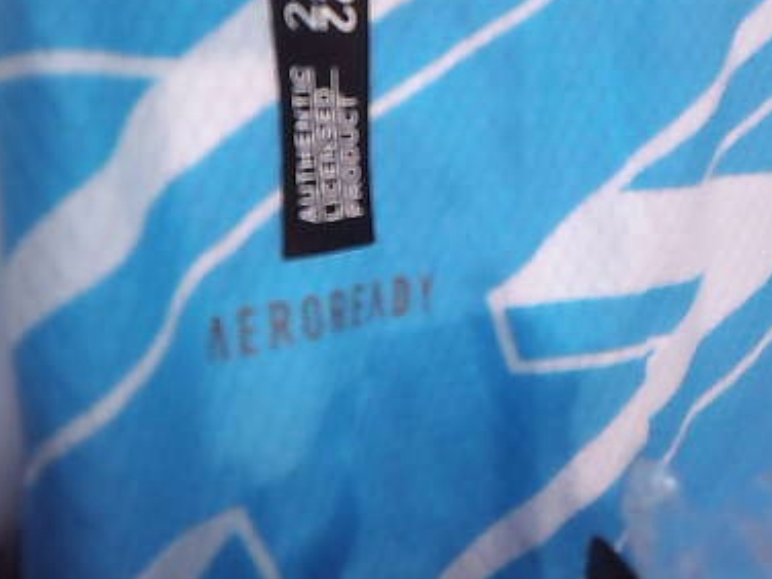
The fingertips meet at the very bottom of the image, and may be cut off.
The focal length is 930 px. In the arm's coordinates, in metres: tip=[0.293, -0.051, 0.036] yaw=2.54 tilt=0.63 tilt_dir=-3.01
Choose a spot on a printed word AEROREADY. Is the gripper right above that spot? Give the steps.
Printed word AEROREADY: at (323, 319)
Where the gripper would land: (247, 524)
Error right in the image ≈ 0.010 m
Error up in the image ≈ 0.023 m
Image right, in the arm's axes = (cos(yaw), sin(yaw)) = (cos(2.54), sin(2.54)) = (-0.824, 0.566)
Image up, in the arm's axes = (-sin(yaw), cos(yaw)) = (-0.566, -0.824)
Move = error right · image right + error up · image up = 0.010 · (-0.824, 0.566) + 0.023 · (-0.566, -0.824) = (-0.021, -0.013) m
Goal = tip + move = (0.293, -0.051) + (-0.021, -0.013) = (0.272, -0.064) m
Length of the move = √((-0.021)² + (-0.013)²) = 0.025 m
Lined up (within 0.02 m)? 0.025 ≥ 0.02, so no
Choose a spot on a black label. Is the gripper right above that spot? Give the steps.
Black label: at (315, 19)
Where the gripper would land: (247, 524)
Error right in the image ≈ 0.007 m
Error up in the image ≈ 0.057 m
Image right, in the arm's axes = (cos(yaw), sin(yaw)) = (cos(2.54), sin(2.54)) = (-0.824, 0.566)
Image up, in the arm's axes = (-sin(yaw), cos(yaw)) = (-0.566, -0.824)
Move = error right · image right + error up · image up = 0.007 · (-0.824, 0.566) + 0.057 · (-0.566, -0.824) = (-0.038, -0.043) m
Goal = tip + move = (0.293, -0.051) + (-0.038, -0.043) = (0.255, -0.094) m
Length of the move = √((-0.038)² + (-0.043)²) = 0.057 m
Lined up (within 0.02 m)? 0.057 ≥ 0.02, so no
